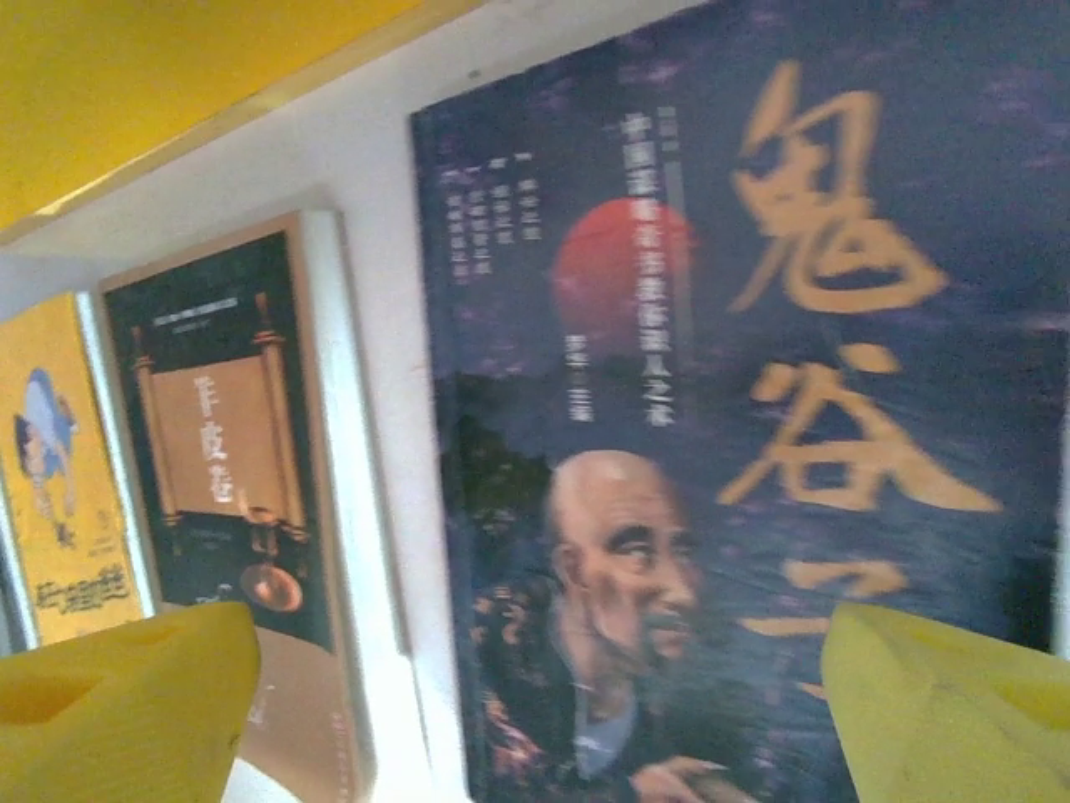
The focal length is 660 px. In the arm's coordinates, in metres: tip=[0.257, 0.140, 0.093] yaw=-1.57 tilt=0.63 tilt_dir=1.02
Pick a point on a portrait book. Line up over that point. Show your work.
Portrait book: pixel (736, 417)
Spot straight below the gripper: (691, 513)
Offset right in the image ≈ 0.009 m
Offset up in the image ≈ 0.023 m
Image right, in the arm's axes = (cos(yaw), sin(yaw)) = (cos(-1.57), sin(-1.57)) = (0.001, -1.000)
Image up, in the arm's axes = (-sin(yaw), cos(yaw)) = (1.000, 0.001)
Move = offset right * image right + offset up * image up = 0.009 * (0.001, -1.000) + 0.023 * (1.000, 0.001) = (0.023, -0.009) m
New position = tip + move = (0.257, 0.140) + (0.023, -0.009) = (0.280, 0.131) m
Length of the move = sqrt(0.023^2 + (-0.009)^2) = 0.025 m
Lined up before moving (within 0.02 m)? 0.025 >= 0.02, so no
